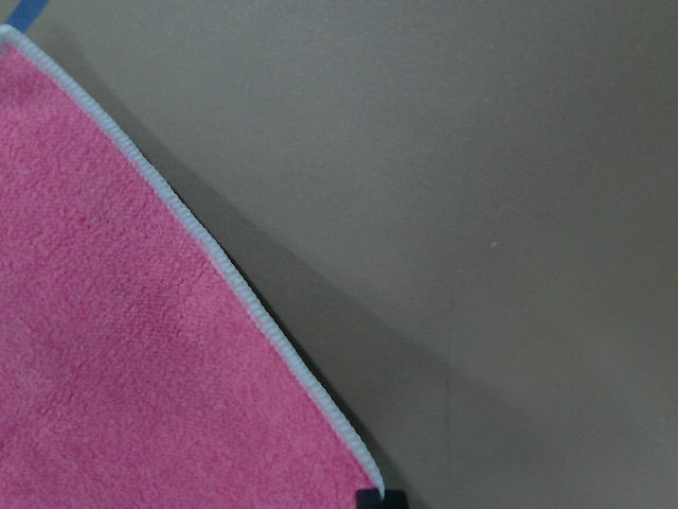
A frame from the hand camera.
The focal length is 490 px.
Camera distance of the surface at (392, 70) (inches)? From where the picture was taken, the surface at (392, 70) is about 7.1 inches away.
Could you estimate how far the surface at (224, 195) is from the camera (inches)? The camera is separated from the surface at (224, 195) by 7.6 inches.
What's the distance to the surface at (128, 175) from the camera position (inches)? Seen from the camera, the surface at (128, 175) lies at a depth of 7.7 inches.
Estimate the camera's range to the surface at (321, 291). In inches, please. The scene depth at the surface at (321, 291) is 7.4 inches.
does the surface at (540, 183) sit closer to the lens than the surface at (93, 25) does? yes
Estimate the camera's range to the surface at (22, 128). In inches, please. Along the camera's viewing axis, the surface at (22, 128) is 8.0 inches out.
